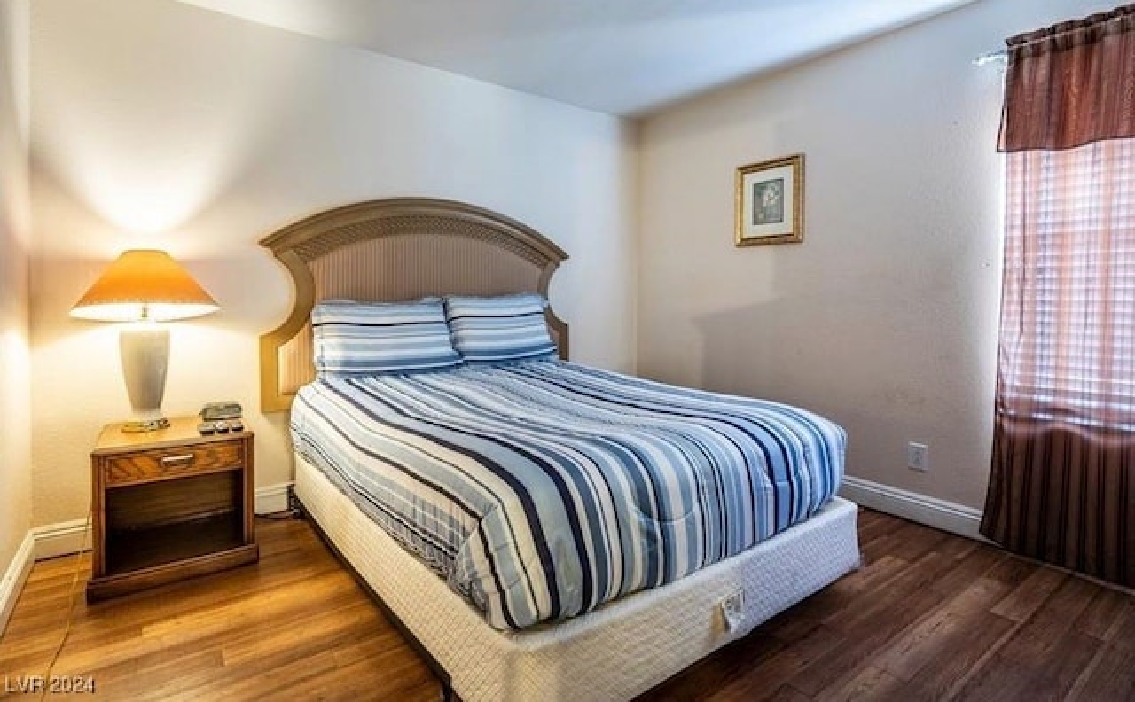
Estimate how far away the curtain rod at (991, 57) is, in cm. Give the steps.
Edges: (972, 60), (1007, 57)
Physical span ≈ 14.2 cm
Span in pixels = √((1007 − 972)² + (60 − 57)²) = 35 px
Focal length ≈ 580 px
Distance = focal length × physical span / span in pixels = 580 × 14.2 / 35 = 235.3 cm
